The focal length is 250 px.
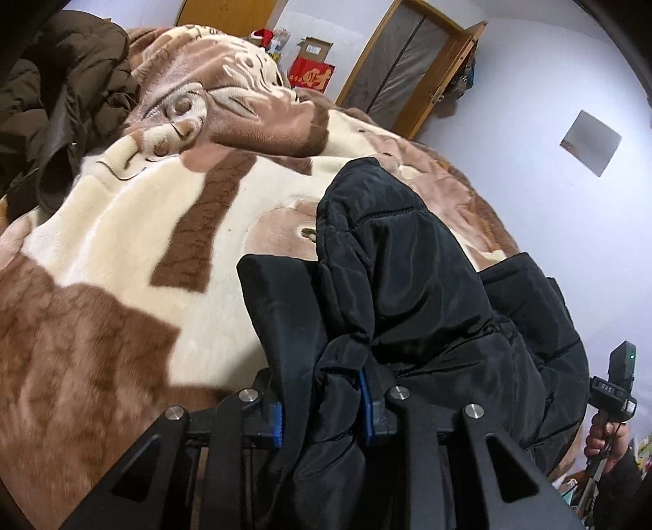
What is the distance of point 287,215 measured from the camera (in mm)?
374

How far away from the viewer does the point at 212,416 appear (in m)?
0.07

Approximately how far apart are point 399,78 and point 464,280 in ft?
10.63

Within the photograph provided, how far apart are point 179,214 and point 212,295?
139mm

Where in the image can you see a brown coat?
[61,82]

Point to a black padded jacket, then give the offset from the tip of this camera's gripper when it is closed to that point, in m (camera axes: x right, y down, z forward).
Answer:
(408, 285), offset (0.037, -0.032, -0.026)

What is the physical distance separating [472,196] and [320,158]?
0.62 m

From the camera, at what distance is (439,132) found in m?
2.06

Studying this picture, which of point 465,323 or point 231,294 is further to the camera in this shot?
point 231,294

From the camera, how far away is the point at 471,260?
530 mm

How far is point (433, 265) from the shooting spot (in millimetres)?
112

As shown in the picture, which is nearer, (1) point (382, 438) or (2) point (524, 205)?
(1) point (382, 438)

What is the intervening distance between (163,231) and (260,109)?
14.25 inches

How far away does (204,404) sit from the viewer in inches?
6.98

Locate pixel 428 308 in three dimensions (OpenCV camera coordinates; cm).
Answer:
(4.8, 1.3, 10.5)

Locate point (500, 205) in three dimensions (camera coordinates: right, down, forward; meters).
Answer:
(1.241, -0.516, 1.367)

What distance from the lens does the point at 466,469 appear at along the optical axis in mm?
47

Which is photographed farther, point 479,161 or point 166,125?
point 479,161

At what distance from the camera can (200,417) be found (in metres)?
0.07
